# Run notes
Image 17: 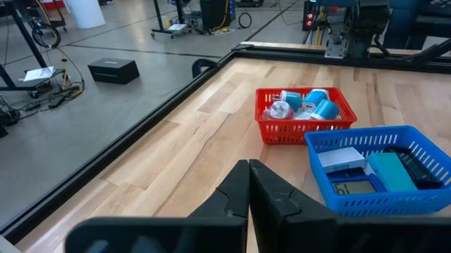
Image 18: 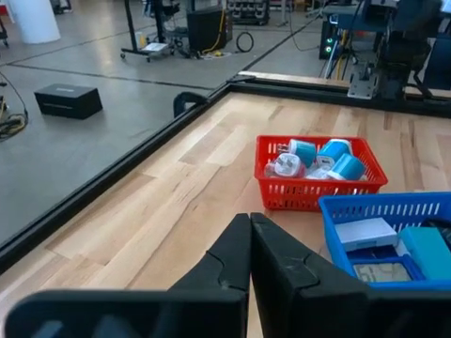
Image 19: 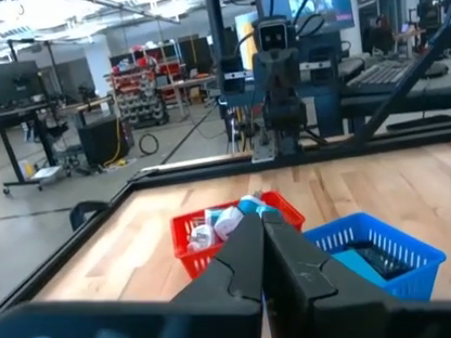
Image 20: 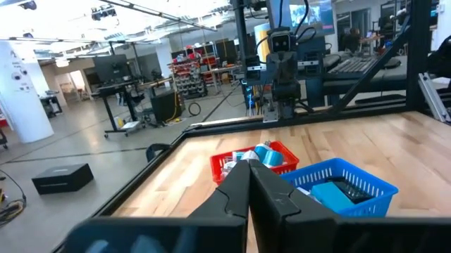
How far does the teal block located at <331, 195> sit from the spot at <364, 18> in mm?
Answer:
roughly 5202 mm
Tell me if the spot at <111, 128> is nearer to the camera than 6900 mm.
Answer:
yes
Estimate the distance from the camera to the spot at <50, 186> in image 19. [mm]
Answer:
roughly 4037 mm
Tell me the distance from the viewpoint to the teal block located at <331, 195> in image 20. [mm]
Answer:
roughly 308 mm
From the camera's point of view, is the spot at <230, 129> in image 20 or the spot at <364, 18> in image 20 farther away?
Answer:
the spot at <364, 18> in image 20
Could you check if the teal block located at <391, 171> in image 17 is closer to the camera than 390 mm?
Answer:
yes
